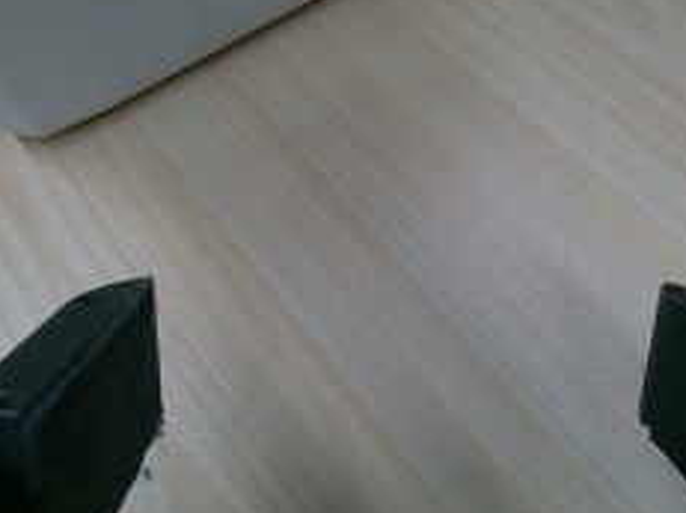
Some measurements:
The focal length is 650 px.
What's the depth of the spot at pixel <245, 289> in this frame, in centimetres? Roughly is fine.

~15 cm

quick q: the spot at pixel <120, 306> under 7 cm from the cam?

no

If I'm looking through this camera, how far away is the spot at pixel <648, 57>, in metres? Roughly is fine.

~0.18 m

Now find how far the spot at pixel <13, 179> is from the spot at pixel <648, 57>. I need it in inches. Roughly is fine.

~7 in

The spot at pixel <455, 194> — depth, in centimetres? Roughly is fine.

~17 cm

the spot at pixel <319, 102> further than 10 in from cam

no

